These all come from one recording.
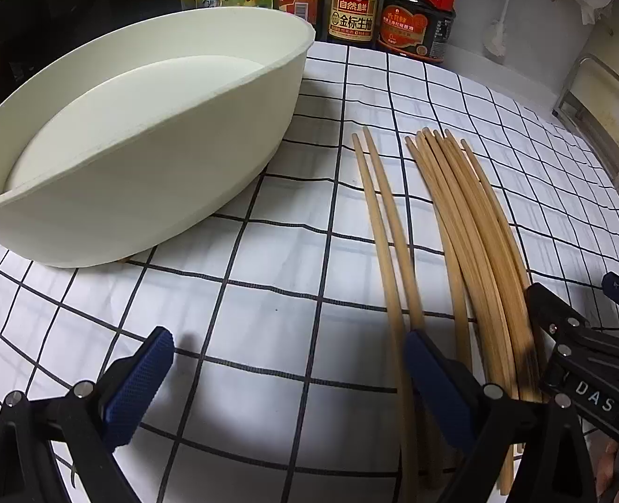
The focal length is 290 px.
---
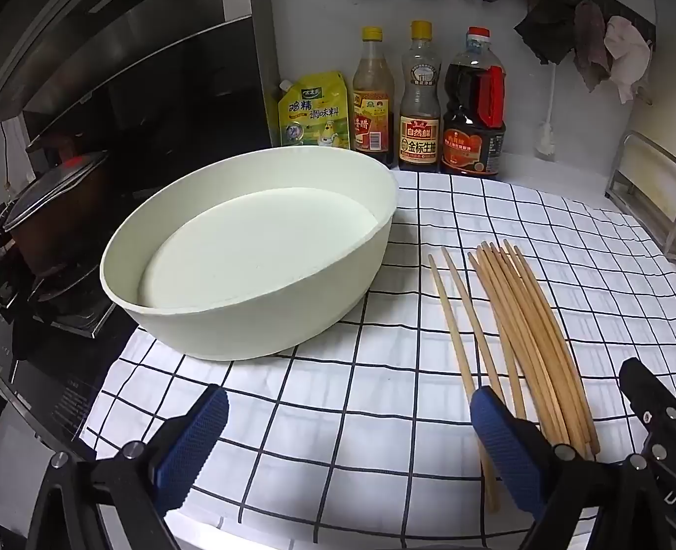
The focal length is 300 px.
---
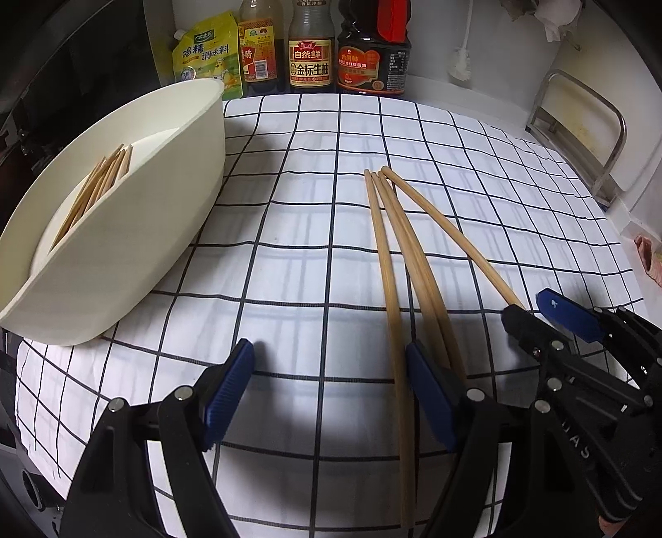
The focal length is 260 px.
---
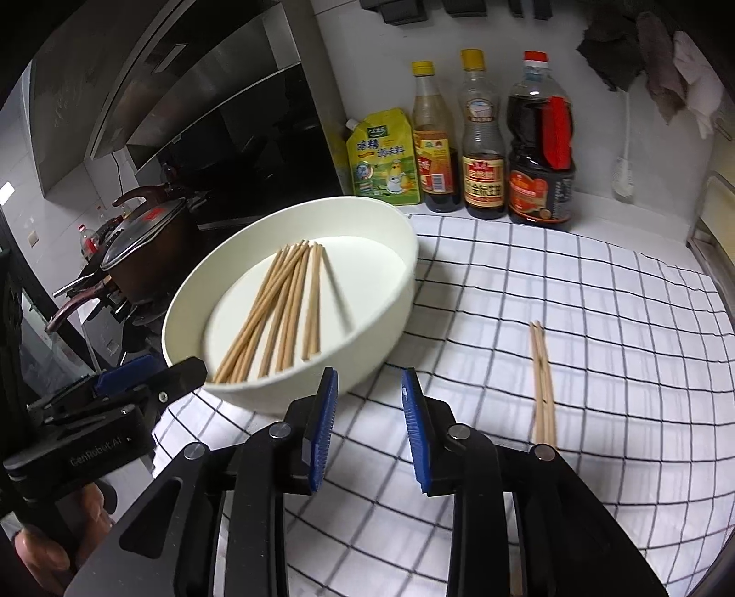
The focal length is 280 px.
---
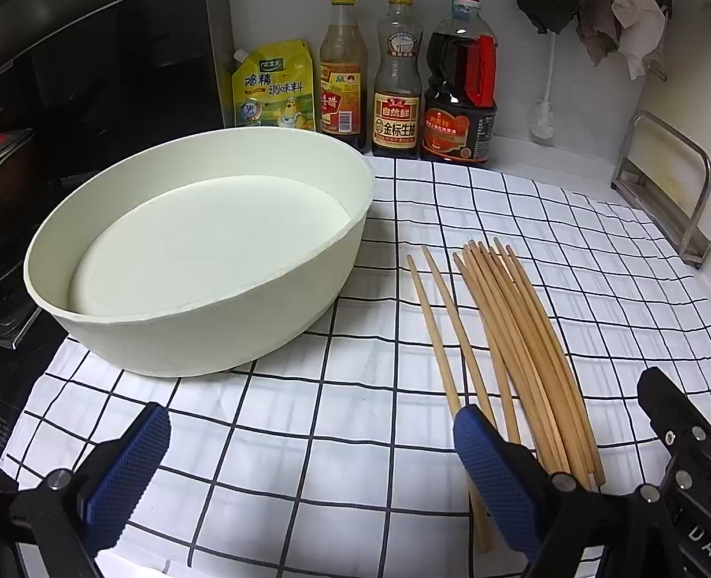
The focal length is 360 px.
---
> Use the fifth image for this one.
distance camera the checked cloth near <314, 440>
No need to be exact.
~7 inches
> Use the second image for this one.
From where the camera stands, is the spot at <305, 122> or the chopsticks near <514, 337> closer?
the chopsticks near <514, 337>
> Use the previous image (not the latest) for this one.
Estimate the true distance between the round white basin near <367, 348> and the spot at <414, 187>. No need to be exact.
~14 inches
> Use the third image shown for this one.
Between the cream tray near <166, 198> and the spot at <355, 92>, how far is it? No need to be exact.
~12 inches
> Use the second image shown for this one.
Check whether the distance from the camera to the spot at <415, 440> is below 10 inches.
yep
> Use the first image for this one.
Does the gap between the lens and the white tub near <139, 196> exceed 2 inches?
yep
